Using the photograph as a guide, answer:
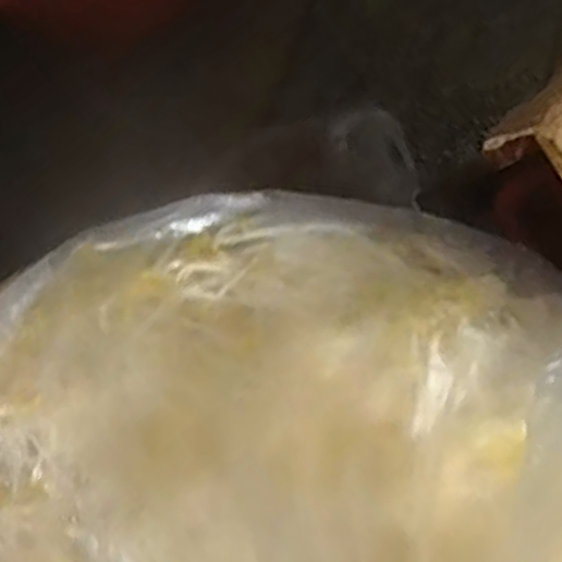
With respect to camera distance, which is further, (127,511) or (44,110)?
(44,110)

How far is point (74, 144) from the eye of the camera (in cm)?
154.4

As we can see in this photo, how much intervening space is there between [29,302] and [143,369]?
0.071 metres

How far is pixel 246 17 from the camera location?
58.76 inches

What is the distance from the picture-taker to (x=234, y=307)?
0.434 metres

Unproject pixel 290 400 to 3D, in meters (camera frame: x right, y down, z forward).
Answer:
(0.004, 0.062, 0.441)

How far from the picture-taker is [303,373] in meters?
0.439

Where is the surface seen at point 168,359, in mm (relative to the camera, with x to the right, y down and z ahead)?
(-61, 42, 439)

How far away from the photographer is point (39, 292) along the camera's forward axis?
0.428 meters

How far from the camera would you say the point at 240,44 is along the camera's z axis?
1511mm

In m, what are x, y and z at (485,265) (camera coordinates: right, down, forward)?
(0.109, -0.010, 0.436)

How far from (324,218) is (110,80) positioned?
3.850 feet

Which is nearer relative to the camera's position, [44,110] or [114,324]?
[114,324]

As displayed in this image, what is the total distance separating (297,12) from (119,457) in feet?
3.964

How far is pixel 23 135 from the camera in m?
1.495

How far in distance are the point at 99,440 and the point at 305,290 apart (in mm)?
142

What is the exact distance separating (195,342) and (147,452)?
0.069m

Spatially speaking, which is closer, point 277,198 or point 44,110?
point 277,198

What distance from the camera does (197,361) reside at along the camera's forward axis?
440 mm

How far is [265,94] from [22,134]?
48.2cm

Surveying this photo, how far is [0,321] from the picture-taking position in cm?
43.4
